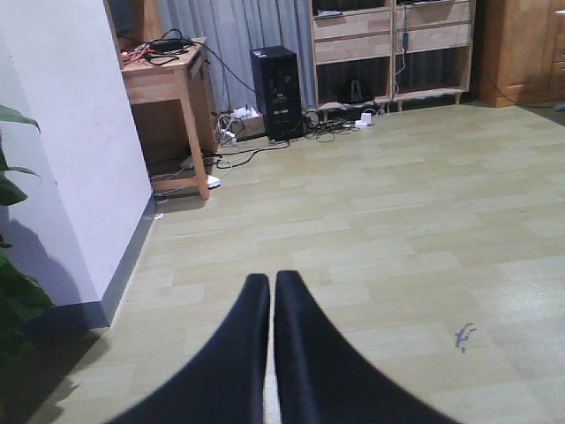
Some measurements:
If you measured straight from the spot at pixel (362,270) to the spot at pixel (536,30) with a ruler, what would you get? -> Straight line: 249 cm.
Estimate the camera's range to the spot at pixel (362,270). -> I'd say 165 cm.
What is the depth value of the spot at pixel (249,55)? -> Depth: 358 cm.
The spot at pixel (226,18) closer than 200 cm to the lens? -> No.
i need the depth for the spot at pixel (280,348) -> 10 cm.
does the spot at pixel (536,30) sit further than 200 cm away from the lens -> Yes.
